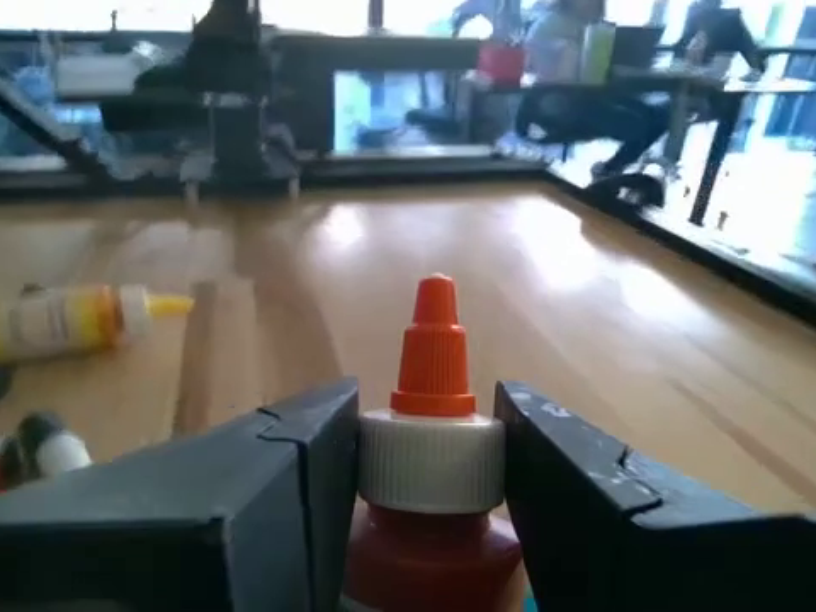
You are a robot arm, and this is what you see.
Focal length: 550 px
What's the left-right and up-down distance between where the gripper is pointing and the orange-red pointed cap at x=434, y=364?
Left: 1 millimeter, then up: 12 millimeters

